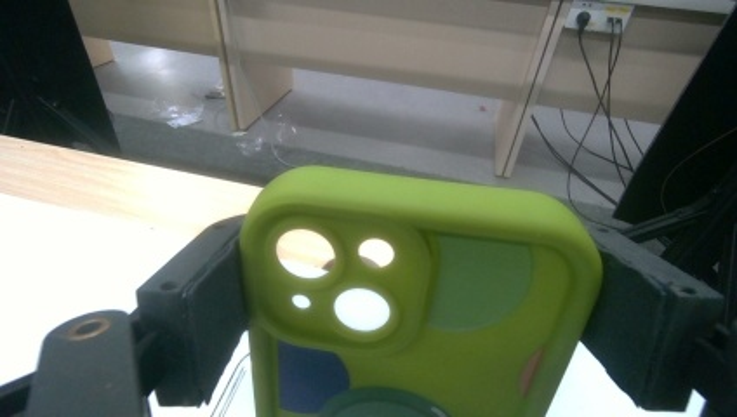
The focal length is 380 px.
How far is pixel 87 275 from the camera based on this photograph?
0.819 ft

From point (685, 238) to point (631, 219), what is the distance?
15.9 centimetres

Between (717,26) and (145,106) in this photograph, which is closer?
(717,26)

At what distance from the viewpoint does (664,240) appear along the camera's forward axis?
41.87 inches

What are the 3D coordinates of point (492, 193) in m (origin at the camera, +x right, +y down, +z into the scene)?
(0.027, -0.003, 0.082)

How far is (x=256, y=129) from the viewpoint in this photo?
5.629 ft

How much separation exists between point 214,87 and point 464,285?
88.82 inches

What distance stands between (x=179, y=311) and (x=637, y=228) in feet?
4.176

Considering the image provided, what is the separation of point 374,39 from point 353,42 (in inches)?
3.10

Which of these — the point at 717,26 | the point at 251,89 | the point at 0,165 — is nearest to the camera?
the point at 0,165

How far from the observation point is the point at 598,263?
0.078m

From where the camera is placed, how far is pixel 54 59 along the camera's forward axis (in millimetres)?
1088

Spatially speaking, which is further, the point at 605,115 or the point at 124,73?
the point at 124,73

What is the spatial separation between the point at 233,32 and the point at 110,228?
1.385 m

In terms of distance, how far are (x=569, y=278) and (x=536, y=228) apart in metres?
0.015

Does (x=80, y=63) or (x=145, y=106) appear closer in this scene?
(x=80, y=63)

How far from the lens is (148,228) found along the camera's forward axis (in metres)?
0.289

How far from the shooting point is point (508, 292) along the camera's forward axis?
0.266 ft

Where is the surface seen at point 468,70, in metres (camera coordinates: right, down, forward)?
(0.355, -0.493, 1.341)

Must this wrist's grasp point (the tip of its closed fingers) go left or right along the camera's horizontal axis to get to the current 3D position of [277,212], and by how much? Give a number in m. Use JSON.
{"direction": "left", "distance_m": 0.028}

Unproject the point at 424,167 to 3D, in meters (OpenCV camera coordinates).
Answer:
(0.236, -0.172, 1.580)

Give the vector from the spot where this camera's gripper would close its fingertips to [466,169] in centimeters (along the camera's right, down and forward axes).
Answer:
(40.3, -17.2, 147.5)

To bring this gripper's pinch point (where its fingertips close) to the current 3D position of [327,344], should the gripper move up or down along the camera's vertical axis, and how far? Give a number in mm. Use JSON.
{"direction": "down", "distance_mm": 25}

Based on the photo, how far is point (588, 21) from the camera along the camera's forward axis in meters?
1.130

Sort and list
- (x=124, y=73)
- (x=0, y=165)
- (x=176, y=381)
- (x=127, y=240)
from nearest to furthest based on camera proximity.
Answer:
(x=176, y=381) → (x=127, y=240) → (x=0, y=165) → (x=124, y=73)

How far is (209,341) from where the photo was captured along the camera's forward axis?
0.072 metres

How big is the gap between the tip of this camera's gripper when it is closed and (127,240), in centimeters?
24.8
